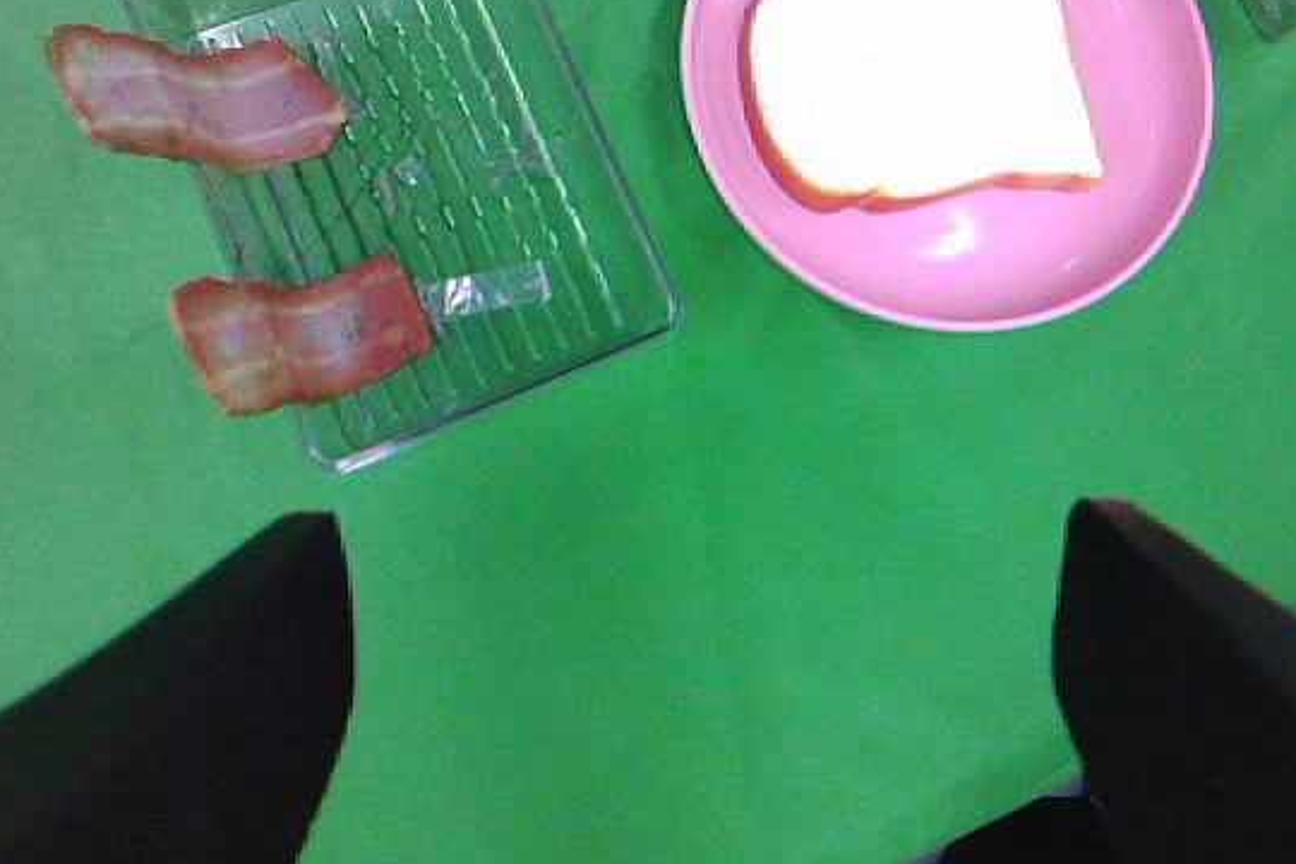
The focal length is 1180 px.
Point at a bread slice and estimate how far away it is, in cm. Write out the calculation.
Position in the image: (910, 68)
Endpoints: (749, 109), (1068, 53)
Size in the image = √((1068 − 749)² + (109 − 53)²) = 324 px
Actual size ≈ 12.9 cm
Depth = focal length × actual size / size in the image = 1180 × 12.9 / 324 = 47.0 cm
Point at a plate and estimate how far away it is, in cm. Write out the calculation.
Position in the image: (1002, 258)
Endpoints: (682, 73), (1210, 73)
Size in the image = 1210 − 682 = 528 px
Actual size ≈ 20.8 cm
Depth = focal length × actual size / size in the image = 1180 × 20.8 / 528 = 46.5 cm
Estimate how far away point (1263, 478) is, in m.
0.474
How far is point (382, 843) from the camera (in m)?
0.408
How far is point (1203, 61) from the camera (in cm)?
46.8
